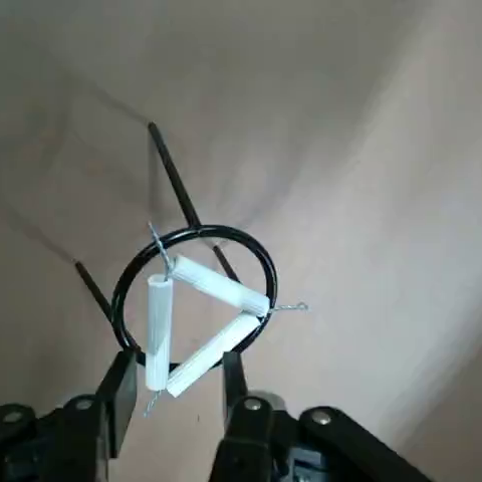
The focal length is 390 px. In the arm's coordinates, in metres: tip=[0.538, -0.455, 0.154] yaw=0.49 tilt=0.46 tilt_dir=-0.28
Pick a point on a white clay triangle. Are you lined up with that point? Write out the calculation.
White clay triangle: pixel (210, 286)
Going straight down, the gripper lands at: (174, 356)
Error right in the picture ~ 0.016 m
Error up in the picture ~ 0.032 m
Picture right, in the arm's axes = (cos(yaw), sin(yaw)) = (cos(0.49), sin(0.49)) = (0.882, 0.471)
Picture up, in the arm's axes = (-sin(yaw), cos(yaw)) = (-0.471, 0.882)
Move = error right * picture right + error up * picture up = 0.016 * (0.882, 0.471) + 0.032 * (-0.471, 0.882) = (-0.001, 0.036) m
Goal = tip + move = (0.538, -0.455) + (-0.001, 0.036) = (0.537, -0.419) m
Distance to move = sqrt((-0.001)**2 + 0.036**2) = 0.036 m
Lined up (within 0.02 m)? 0.036 >= 0.02, so no
